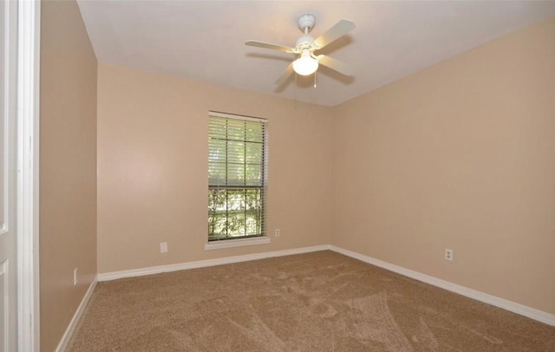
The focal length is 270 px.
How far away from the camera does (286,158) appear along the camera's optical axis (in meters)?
4.30

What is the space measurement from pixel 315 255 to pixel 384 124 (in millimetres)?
2194

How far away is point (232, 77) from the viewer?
3543 millimetres

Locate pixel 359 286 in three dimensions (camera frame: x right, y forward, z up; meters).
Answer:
(0.89, 2.97, -1.21)

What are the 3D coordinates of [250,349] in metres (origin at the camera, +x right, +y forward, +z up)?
(-0.18, 1.84, -1.18)

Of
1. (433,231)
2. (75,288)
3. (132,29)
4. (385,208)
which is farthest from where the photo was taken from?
(385,208)

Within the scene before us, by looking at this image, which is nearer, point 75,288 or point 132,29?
point 75,288

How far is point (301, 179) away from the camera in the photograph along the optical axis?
4.43m

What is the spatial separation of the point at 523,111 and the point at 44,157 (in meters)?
3.60

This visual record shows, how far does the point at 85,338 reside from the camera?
1957 millimetres

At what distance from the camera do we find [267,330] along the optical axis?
81.6 inches

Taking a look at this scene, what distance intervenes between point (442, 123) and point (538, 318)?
195 cm

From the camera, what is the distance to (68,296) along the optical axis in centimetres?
193

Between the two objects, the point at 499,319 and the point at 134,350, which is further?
the point at 499,319

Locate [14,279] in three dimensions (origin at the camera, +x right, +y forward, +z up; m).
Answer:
(-1.21, 1.25, -0.48)

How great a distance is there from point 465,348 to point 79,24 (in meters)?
3.82

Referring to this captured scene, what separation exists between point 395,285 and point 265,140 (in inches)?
101

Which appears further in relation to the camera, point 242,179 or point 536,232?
point 242,179

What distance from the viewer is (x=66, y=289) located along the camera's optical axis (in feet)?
6.21

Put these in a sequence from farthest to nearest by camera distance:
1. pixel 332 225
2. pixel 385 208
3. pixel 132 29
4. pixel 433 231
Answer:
pixel 332 225
pixel 385 208
pixel 433 231
pixel 132 29

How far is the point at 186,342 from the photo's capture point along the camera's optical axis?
1.93m

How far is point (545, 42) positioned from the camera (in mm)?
2277

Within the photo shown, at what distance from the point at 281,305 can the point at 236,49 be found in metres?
2.58
